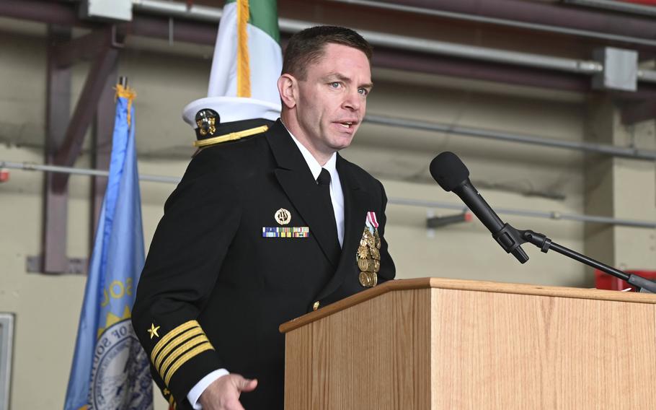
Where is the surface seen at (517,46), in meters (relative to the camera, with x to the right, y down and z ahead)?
(1.19, -1.00, 11.43)

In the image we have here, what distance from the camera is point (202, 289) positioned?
3303 millimetres

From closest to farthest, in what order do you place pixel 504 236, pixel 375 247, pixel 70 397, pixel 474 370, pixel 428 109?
pixel 474 370, pixel 504 236, pixel 375 247, pixel 70 397, pixel 428 109

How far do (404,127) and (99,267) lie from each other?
190 inches

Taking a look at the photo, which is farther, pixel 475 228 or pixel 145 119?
pixel 475 228

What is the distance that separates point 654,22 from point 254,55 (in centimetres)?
515

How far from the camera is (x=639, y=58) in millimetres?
11352

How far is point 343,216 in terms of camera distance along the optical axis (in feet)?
12.4

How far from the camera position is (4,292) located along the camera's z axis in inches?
351

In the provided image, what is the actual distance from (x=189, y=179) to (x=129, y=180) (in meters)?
2.93

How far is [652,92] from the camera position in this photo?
11273 millimetres

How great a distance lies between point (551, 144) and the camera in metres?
11.1

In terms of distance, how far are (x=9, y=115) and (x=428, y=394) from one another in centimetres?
705

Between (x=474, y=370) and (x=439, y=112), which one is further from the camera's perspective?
(x=439, y=112)

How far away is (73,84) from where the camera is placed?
9320 millimetres

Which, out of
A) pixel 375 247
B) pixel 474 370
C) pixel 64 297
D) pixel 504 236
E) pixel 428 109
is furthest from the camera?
pixel 428 109

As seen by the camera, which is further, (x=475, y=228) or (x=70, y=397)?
(x=475, y=228)

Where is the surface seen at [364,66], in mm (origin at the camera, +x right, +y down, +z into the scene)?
(75, -286, 3746)

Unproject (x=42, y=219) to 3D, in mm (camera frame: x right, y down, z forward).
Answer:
(-1434, 74, 9109)

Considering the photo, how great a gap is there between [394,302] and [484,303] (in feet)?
0.49

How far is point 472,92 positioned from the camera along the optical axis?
11.5 meters

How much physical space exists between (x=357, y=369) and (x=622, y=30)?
311 inches

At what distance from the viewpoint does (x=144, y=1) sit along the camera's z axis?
8492mm
